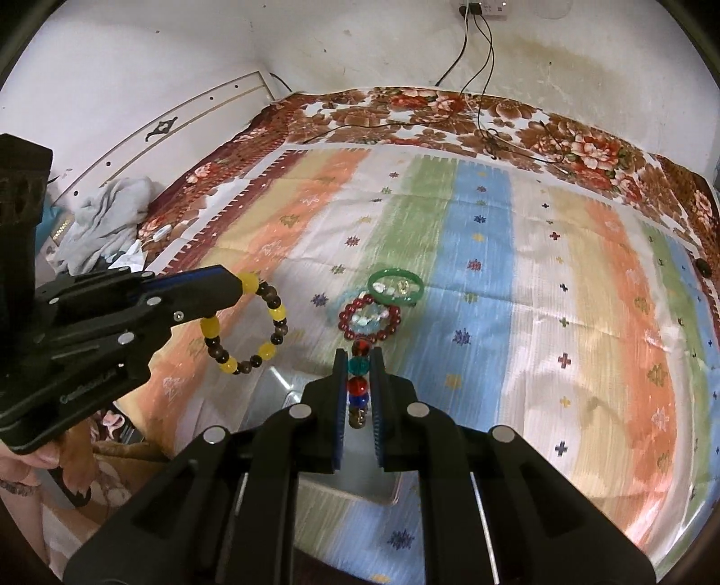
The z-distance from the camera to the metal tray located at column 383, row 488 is 0.213 m.
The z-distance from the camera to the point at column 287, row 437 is 0.067 m.
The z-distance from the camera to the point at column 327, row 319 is 0.348 m.
